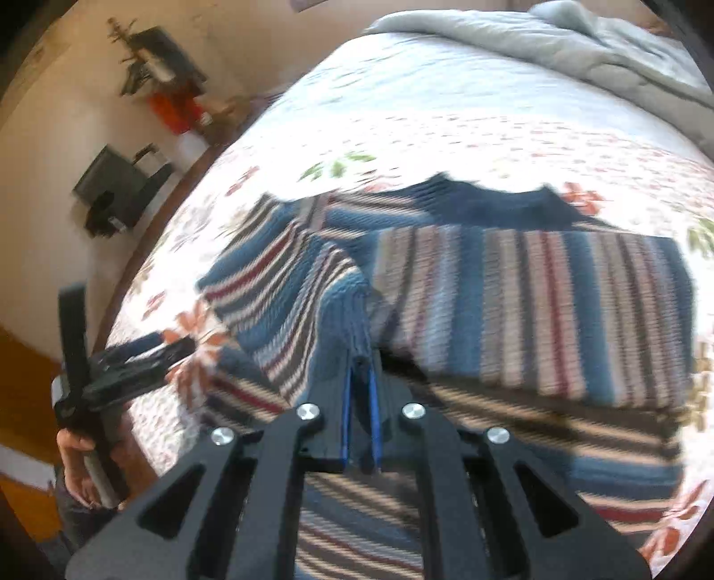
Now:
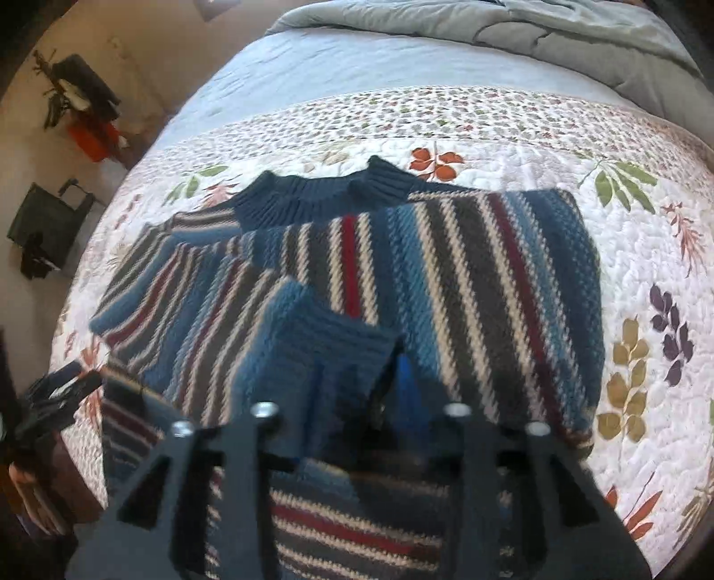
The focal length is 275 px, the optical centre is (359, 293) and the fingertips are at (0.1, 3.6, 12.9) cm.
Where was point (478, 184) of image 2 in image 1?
[614, 222]
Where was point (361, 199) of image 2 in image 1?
[543, 218]
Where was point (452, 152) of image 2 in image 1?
[592, 190]
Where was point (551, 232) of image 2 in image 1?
[672, 271]
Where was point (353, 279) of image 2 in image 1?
[551, 283]
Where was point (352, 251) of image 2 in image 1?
[549, 261]
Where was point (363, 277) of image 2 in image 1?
[560, 283]
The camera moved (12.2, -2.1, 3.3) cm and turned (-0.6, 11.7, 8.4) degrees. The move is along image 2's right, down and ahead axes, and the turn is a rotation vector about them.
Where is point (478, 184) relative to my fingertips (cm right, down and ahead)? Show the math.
Match in image 1: (614, 222)
Lens distortion: too large to triangulate
Estimated depth ~ 22.5 cm
Right of the camera ~ 11.1 cm
Down from the camera ~ -10.2 cm
From the fingertips = (right, down, depth) - fingertips = (11.1, -10.2, 22.5) - (0.1, 3.6, 12.9) = (11.0, -13.8, 9.6) cm
Between the fingers? no
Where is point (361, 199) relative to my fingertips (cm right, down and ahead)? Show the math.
Match in image 1: (543, 218)
Lens distortion: too large to triangulate
Estimated depth ~ 22.6 cm
Right of the camera ~ 0.2 cm
Down from the camera ~ -8.1 cm
From the fingertips = (right, down, depth) - fingertips = (0.2, -8.1, 22.6) - (0.1, 3.6, 12.9) = (0.1, -11.7, 9.7) cm
Between the fingers? no
